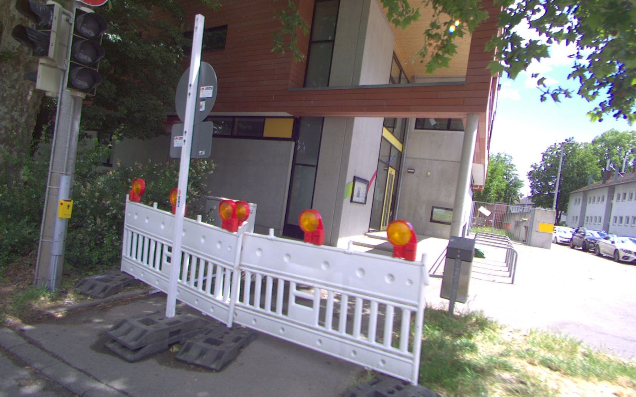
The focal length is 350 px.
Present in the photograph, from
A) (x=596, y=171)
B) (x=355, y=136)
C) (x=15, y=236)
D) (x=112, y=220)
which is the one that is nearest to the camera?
(x=15, y=236)

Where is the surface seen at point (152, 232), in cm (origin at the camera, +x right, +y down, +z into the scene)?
(-201, 40, 422)

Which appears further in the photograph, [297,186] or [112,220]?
[297,186]

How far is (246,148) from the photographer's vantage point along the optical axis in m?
11.6

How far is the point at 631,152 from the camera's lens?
213 feet

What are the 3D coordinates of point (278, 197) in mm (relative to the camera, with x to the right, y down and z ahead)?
(-1233, -20, 10884)

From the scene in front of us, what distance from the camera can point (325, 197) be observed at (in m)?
10.3

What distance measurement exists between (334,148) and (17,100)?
7.07m

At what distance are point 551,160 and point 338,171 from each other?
67.2 meters

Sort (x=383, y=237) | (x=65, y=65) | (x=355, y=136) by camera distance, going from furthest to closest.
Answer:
(x=383, y=237)
(x=355, y=136)
(x=65, y=65)

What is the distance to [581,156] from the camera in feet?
206

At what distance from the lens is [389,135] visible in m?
13.6

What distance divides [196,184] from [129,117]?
14.9 feet

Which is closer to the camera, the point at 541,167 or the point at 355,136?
the point at 355,136

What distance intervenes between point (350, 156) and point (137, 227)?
672 cm

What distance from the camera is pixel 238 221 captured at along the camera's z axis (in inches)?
138

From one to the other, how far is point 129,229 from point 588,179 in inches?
2898

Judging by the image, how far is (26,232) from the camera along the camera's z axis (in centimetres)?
426

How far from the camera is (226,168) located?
12076 millimetres

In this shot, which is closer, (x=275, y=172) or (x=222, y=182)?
(x=275, y=172)

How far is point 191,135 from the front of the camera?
3346 millimetres

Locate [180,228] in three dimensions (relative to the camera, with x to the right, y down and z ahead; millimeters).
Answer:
(-1306, 276, 3307)

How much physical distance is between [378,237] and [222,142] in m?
6.28
